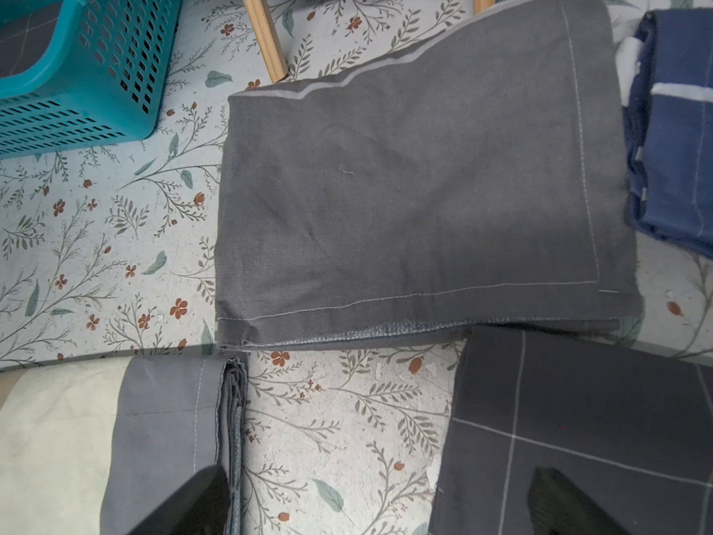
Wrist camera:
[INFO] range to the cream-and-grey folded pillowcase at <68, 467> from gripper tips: 30.3 cm
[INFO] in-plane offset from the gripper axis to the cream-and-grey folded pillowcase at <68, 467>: 24.4 cm left, 14.0 cm down
